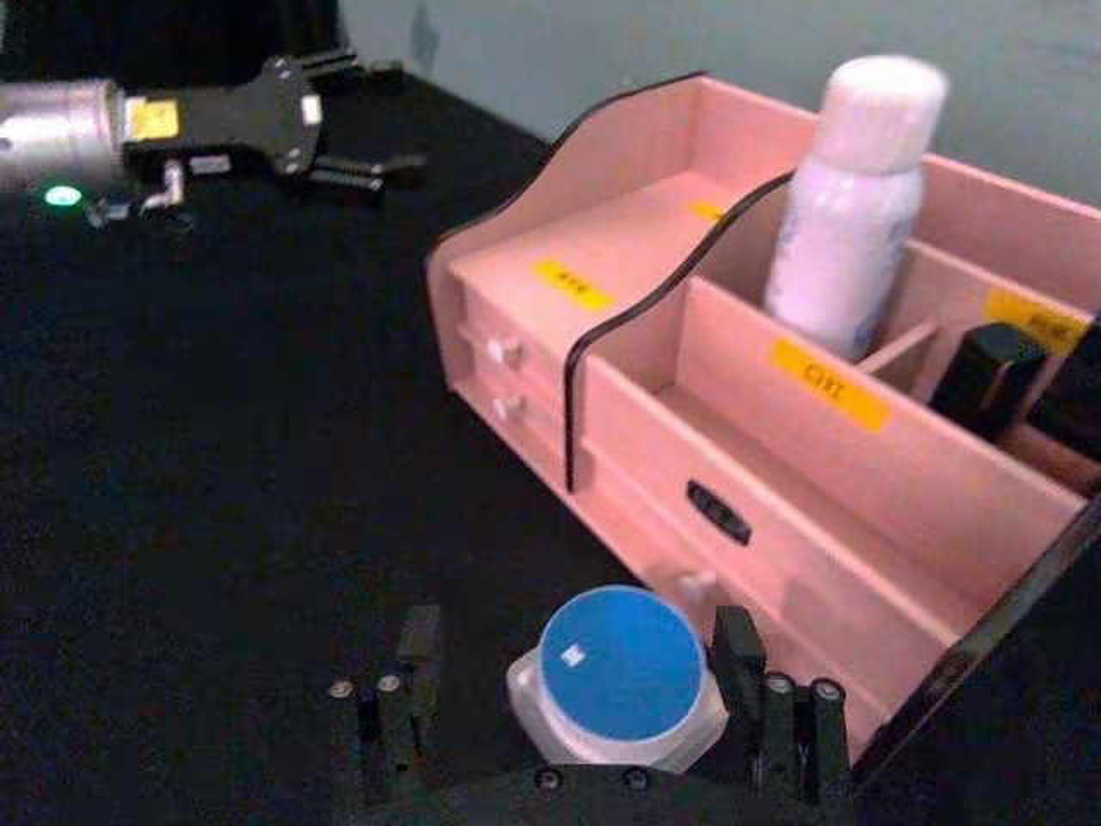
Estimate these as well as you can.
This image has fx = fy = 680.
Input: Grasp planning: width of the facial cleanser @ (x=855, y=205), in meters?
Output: 0.042 meters
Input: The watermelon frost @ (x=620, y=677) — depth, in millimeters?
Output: 214 millimeters
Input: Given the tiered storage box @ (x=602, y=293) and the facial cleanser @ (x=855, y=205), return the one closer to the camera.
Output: The facial cleanser
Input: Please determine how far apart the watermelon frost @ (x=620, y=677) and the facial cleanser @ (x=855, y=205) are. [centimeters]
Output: 17.4 centimeters
